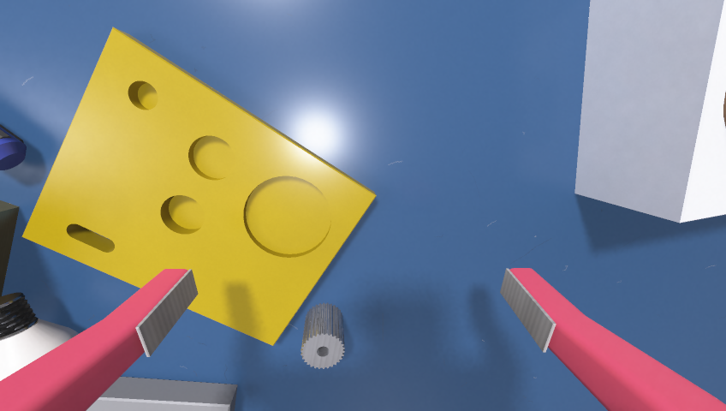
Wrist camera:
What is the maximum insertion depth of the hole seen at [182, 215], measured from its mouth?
Around 0.6 centimeters
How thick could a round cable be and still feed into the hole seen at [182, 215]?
Around 1.8 centimeters
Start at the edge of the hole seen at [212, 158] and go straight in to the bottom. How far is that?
Around 0.4 centimeters
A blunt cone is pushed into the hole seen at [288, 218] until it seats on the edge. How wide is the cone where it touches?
Around 3.8 centimeters
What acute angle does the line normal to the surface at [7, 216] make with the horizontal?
Around 0°
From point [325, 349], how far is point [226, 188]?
Around 8.8 centimeters
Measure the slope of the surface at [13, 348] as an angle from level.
Around 46°
